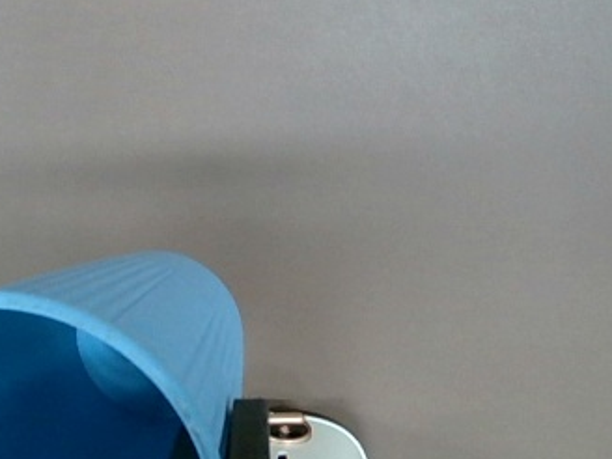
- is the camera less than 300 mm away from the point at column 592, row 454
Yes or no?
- No.
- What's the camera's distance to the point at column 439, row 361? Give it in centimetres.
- Around 57.2 cm.
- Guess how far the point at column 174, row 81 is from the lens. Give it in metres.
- Around 0.531 m.
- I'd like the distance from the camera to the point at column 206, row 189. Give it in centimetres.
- Around 54.8 cm.
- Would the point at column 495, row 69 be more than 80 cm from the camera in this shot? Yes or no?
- No.
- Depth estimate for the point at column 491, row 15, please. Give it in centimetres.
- Around 51.4 cm.
